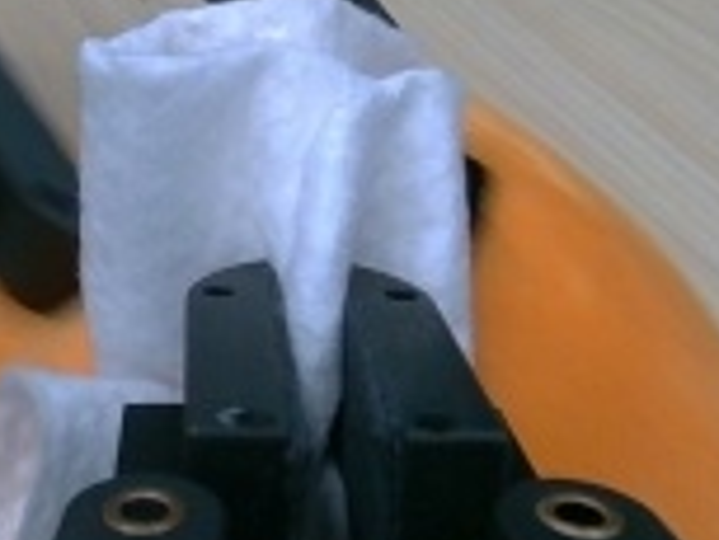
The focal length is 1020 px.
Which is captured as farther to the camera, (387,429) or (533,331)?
(533,331)

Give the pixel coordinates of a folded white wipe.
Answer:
[270, 180]

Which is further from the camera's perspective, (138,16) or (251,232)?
(138,16)

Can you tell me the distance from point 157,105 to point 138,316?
22 mm

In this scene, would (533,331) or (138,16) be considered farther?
(138,16)

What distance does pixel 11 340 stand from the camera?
0.375ft

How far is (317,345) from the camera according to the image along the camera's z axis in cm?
9.4

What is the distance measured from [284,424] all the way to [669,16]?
323 millimetres

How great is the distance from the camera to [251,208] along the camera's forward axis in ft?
0.342

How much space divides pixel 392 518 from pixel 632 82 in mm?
283

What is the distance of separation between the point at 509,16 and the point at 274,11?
248mm

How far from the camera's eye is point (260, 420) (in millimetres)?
75

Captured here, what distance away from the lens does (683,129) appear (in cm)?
31.9

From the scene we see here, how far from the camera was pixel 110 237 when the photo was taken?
0.104 metres

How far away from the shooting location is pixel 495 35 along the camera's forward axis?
347 millimetres

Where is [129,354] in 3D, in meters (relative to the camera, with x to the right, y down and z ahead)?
(-0.024, 0.009, 0.104)

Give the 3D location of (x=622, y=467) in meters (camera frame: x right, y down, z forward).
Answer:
(0.027, 0.021, 0.112)

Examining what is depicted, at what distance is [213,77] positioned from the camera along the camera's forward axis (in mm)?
100
